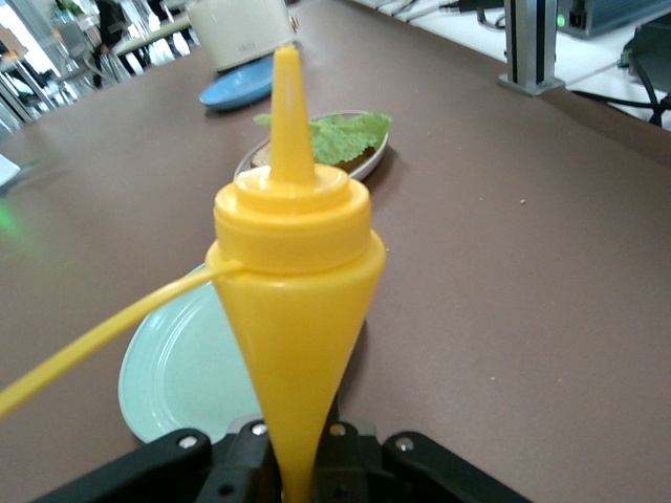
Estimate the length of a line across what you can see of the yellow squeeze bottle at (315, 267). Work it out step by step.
Real size ≈ 4.2 cm
Edge pixels: (220, 299), (382, 246)
Size in pixels = √((382 − 220)² + (299 − 246)²) = 170 px
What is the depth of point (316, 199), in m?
0.09
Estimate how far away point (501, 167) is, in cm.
39.7
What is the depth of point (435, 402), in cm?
24.6
